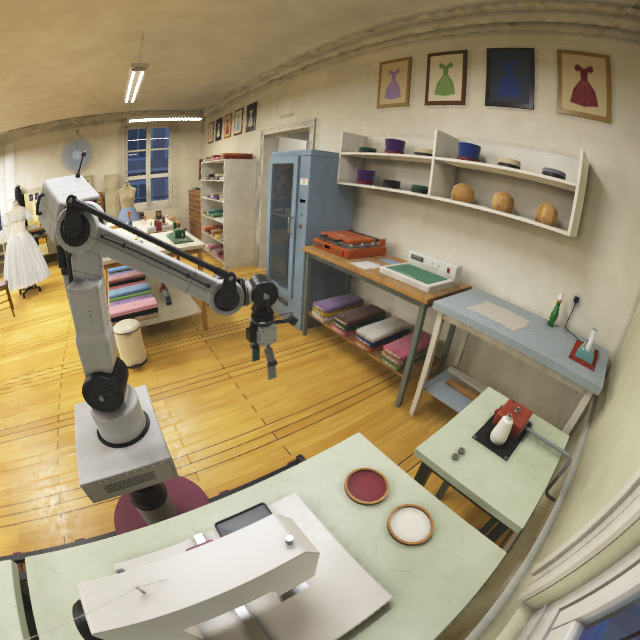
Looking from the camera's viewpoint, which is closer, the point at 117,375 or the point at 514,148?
the point at 117,375

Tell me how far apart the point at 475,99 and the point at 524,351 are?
1.817 m

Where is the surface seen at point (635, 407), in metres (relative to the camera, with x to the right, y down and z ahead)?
(0.977, 0.271, 0.582)

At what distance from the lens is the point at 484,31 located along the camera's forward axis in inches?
53.69

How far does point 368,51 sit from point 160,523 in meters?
3.656

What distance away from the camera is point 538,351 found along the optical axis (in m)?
1.306

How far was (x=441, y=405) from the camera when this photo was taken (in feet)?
7.455

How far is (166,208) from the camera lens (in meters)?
6.510

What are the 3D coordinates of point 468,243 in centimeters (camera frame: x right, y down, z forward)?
(112.1, -57.7, 212.5)

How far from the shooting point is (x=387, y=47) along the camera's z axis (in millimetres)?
2076

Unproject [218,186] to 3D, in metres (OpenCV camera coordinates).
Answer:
(-1.931, -2.540, 5.353)

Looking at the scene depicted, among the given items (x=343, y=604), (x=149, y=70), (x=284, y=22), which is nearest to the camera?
(x=343, y=604)

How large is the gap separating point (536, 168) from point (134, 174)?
12641 millimetres

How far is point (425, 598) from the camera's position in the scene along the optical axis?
481 millimetres

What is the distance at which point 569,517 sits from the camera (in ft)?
2.004

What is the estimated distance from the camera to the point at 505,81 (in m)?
1.444

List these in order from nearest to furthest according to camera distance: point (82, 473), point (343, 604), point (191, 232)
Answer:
point (343, 604)
point (82, 473)
point (191, 232)

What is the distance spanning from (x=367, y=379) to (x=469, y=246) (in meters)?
1.346

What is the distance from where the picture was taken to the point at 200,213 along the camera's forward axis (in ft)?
19.582

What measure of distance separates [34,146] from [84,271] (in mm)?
7260

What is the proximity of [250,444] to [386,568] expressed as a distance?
1410 mm

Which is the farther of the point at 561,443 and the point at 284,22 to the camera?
the point at 284,22

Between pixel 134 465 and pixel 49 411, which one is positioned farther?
pixel 49 411
